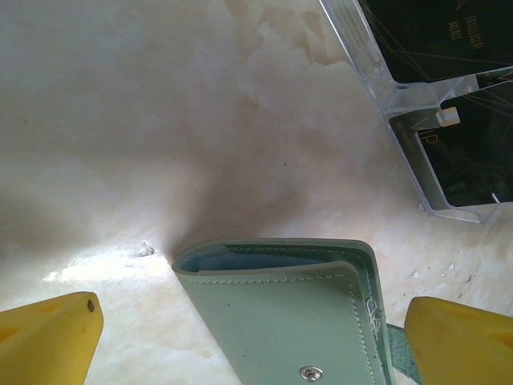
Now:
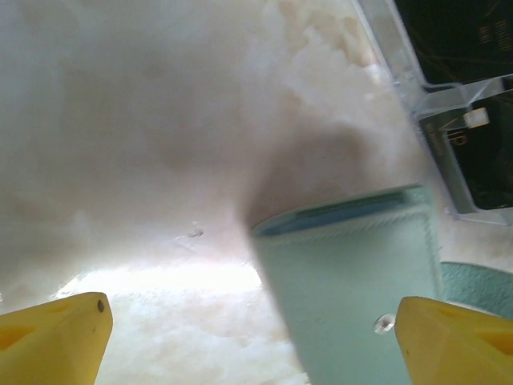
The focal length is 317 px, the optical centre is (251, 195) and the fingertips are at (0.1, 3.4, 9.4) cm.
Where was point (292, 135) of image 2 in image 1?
[247, 144]
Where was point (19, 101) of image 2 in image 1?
out of view
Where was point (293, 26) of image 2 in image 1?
[245, 24]
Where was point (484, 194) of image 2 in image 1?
[457, 192]
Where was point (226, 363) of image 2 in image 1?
[189, 373]
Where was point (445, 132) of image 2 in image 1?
[416, 131]
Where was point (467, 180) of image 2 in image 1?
[439, 178]
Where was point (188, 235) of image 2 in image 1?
[139, 254]
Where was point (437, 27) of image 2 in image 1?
[405, 21]
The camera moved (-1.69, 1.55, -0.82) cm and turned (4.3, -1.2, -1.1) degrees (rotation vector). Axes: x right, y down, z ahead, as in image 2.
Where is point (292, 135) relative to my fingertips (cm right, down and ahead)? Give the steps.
Match in image 1: (247, 144)
Lens distortion: small
With the camera's turn undone = (247, 144) rotated by (-4.3, 1.2, 1.1) degrees = (254, 168)
Shift in x = 254 − 292 = -38 px
Pixels from centre = 254 − 251 = 3 px
Depth = (focal length × move right − pixels from centre × move ahead) / shift = (317 × (-1.69) − 3 × (-0.82)) / (-38) = (-535.73 − (-2.46)) / (-38) = -533.27 / (-38) = 14.0 cm
Right of the camera = (x − centre x) × depth / focal length = (292 − 251) × 14.0 / 317 = 1.8 cm
Down from the camera = (y − centre y) × depth / focal length = (135 − 195) × 14.0 / 317 = -2.6 cm
Offset = (right, down, depth) − fingertips = (1.8, -2.6, 14.0) − (0.1, 3.4, 9.4) = (1.7, -6.0, 4.6) cm
Between the fingers? no
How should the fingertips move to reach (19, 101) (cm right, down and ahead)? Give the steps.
Match in image 1: out of view, so can't triangulate
Depth by eye ≈ 9.8 cm
Right of the camera ≈ -7.3 cm
Down from the camera ≈ -2.9 cm
Offset = (right, down, depth) − fingertips = (-7.3, -2.9, 9.8) − (0.1, 3.4, 9.4) = (-7.4, -6.3, 0.4) cm
Between the fingers? no
